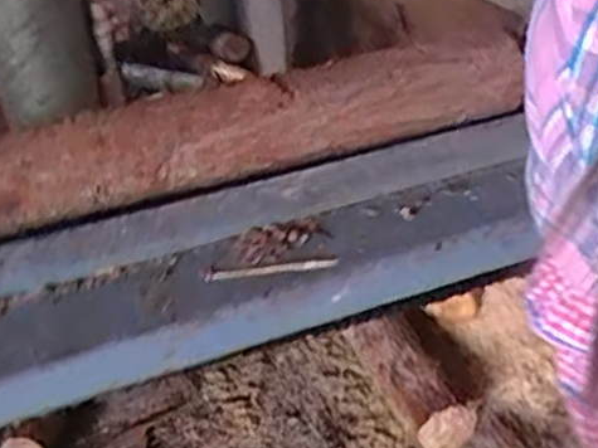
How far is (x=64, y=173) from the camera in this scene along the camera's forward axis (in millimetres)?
619

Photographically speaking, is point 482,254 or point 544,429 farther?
point 544,429

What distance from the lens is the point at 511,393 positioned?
168.8 cm

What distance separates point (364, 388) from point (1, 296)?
4.083 ft

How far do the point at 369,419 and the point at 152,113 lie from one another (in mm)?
1161

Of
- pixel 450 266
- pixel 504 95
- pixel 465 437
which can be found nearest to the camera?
pixel 450 266

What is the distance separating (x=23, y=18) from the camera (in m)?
1.152

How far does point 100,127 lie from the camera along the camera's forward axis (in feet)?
2.053

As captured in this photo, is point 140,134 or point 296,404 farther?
point 296,404

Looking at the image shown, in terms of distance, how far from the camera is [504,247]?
0.637m

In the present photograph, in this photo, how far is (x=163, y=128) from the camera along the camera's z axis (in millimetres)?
637

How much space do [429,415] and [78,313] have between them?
1.082 meters

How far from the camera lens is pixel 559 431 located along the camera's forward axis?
162.1 cm

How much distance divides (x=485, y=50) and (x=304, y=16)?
205.8cm

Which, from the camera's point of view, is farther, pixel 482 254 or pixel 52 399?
pixel 482 254

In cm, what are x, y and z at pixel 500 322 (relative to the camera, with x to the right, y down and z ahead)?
(45.0, 22.1, 177.9)

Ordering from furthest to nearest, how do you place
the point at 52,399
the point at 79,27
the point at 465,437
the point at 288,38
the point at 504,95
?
the point at 288,38 > the point at 465,437 > the point at 79,27 > the point at 504,95 > the point at 52,399

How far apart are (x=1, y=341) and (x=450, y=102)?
0.431 meters

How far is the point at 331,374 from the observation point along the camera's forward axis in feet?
5.813

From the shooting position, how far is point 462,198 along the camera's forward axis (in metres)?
0.667

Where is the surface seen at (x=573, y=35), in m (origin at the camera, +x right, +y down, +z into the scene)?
(0.085, -0.058, 0.248)

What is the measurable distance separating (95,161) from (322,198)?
188 millimetres

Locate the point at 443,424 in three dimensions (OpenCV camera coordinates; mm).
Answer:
(283, 392, 1549)
